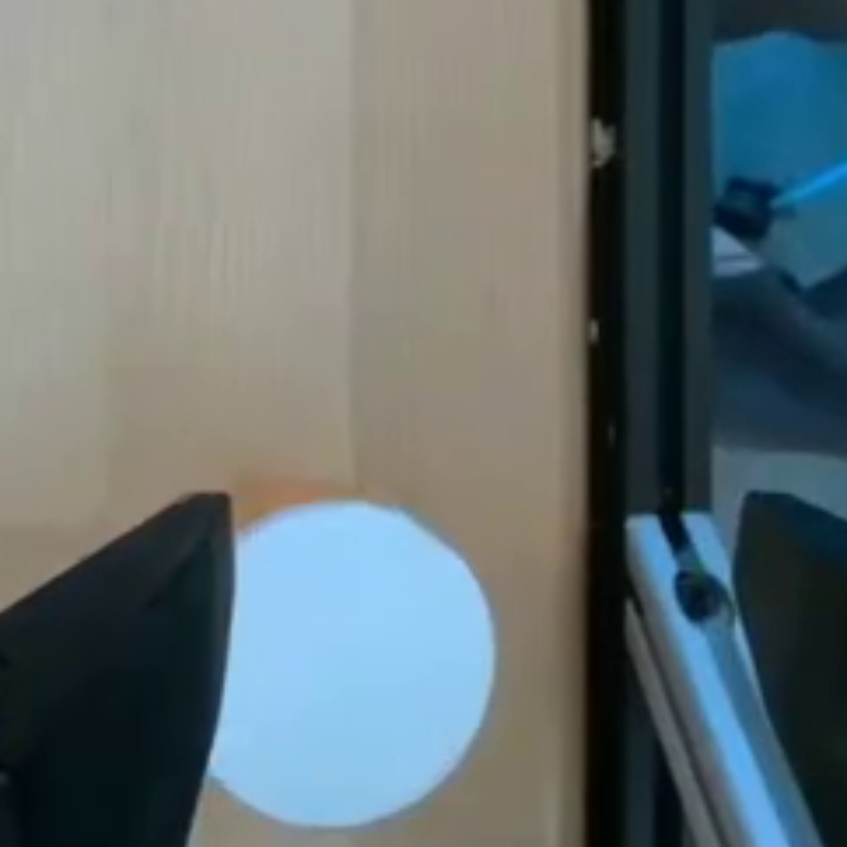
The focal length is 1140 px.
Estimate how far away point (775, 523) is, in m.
0.097
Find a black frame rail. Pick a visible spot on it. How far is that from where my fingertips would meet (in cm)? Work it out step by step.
Where the fingertips would meet: pixel (482, 559), depth ~ 11.0 cm
Black frame rail: pixel (652, 64), depth ~ 23.7 cm
Forward = object depth - fingertip depth = 23.7 - 11.0 = 12.7 cm
Right of the fingertips ~ 4.8 cm
Down from the fingertips ~ -8.1 cm
Straight-line distance = sqrt(forward**2 + right**2 + down**2) = sqrt(12.7**2 + 4.8**2 + (-8.1)**2) = 15.8 cm
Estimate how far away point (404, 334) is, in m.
0.223
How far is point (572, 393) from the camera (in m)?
0.234
